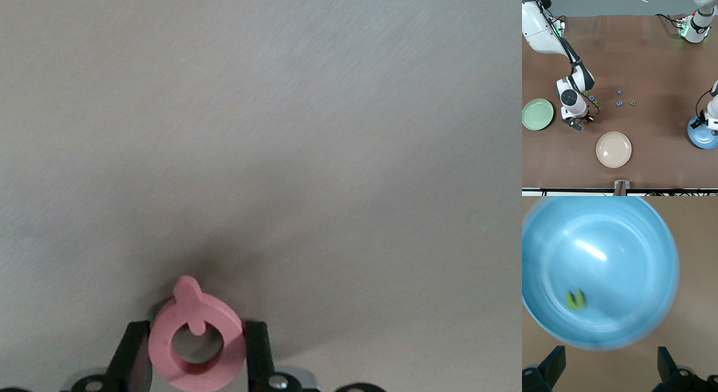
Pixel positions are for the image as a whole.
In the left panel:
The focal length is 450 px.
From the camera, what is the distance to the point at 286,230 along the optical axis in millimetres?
162

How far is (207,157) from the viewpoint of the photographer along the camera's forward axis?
0.515ft

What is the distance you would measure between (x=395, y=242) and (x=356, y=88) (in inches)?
2.21

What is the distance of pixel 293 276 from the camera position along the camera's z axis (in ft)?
0.540

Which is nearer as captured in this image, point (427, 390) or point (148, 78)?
point (148, 78)

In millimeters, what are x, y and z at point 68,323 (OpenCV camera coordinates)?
(-71, 47, 163)

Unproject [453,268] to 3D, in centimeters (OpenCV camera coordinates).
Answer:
(6.8, 2.6, 16.8)

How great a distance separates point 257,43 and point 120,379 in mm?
113

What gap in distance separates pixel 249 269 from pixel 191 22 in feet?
0.290

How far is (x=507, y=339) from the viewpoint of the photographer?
17.3 cm

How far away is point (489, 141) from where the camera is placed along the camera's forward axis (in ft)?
0.532

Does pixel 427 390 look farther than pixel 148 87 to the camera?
Yes

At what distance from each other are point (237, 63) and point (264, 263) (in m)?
0.071

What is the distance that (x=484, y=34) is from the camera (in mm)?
157

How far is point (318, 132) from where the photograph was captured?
158 millimetres

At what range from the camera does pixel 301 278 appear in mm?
165
